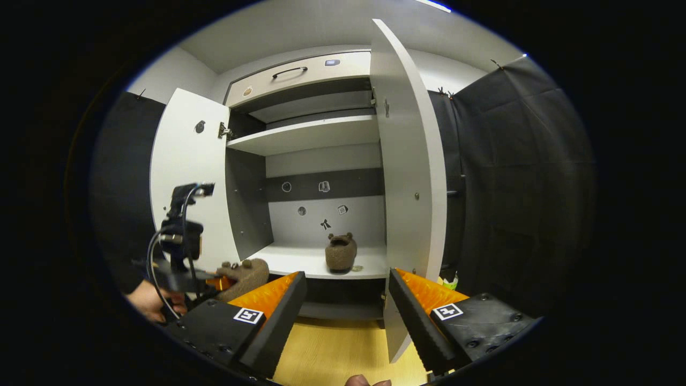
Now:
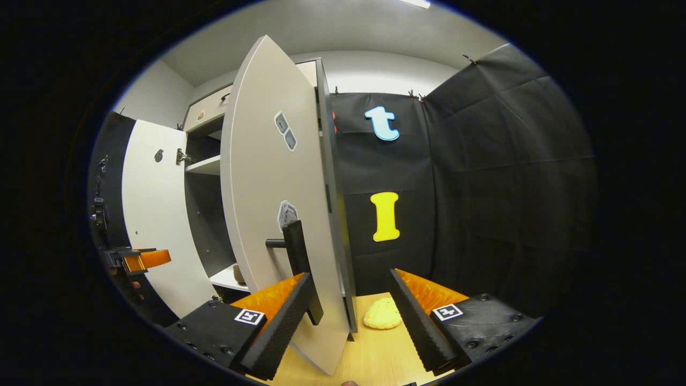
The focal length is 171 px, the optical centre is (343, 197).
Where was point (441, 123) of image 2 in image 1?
[471, 120]
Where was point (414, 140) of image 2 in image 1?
[444, 134]
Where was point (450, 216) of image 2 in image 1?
[476, 209]
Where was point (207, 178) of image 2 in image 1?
[247, 156]
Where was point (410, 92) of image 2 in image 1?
[440, 89]
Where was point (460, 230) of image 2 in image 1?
[485, 223]
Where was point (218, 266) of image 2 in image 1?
[250, 249]
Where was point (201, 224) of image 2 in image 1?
[238, 203]
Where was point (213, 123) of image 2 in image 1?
[262, 99]
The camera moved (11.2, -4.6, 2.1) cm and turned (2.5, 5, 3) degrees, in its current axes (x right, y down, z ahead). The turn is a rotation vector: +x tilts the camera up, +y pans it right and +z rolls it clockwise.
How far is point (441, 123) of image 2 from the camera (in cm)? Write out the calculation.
Same point in image 1: (471, 120)
Lens distortion: too large to triangulate
Estimated depth ≈ 83.3 cm
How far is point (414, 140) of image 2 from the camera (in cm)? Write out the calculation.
Same point in image 1: (444, 134)
Lens distortion: too large to triangulate
Estimated depth ≈ 99.7 cm
